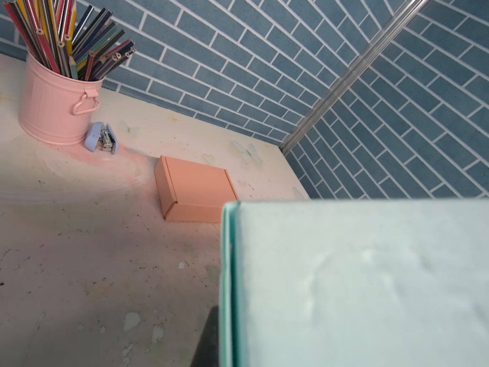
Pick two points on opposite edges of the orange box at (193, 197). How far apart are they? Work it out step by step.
Actual size ≈ 11.4 cm
Opposite edges: (188, 221), (200, 164)
Size in the image = √((200 − 188)² + (221 − 164)²) = 58 px
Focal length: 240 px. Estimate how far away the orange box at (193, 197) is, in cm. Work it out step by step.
Depth = focal length × actual size / size in the image = 240 × 11.4 / 58 = 47.2 cm
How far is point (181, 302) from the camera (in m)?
0.342
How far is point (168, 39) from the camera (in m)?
0.549
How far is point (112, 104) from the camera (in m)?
0.523
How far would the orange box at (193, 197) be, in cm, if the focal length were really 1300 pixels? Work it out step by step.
Depth = focal length × actual size / size in the image = 1300 × 11.4 / 58 = 255.5 cm
